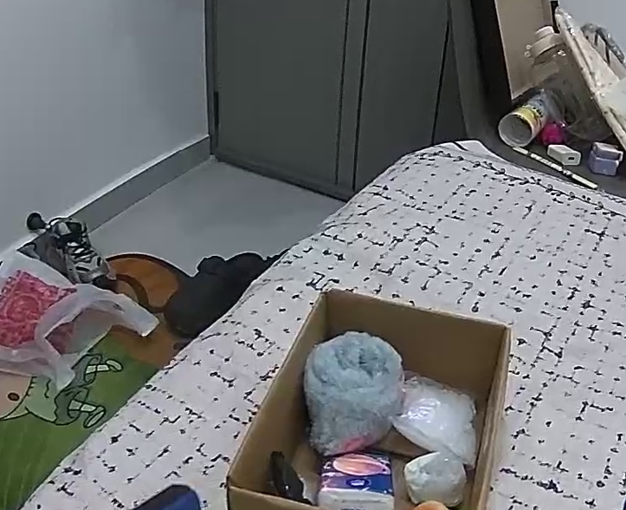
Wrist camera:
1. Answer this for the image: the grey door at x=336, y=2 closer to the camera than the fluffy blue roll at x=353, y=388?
no
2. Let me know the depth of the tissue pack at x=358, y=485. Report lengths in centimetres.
41.6 cm
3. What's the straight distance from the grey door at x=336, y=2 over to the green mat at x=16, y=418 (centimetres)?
117.2 cm
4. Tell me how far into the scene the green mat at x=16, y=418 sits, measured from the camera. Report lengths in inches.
43.1 in
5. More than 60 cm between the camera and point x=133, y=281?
yes
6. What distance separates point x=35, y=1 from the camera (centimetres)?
126.0 cm
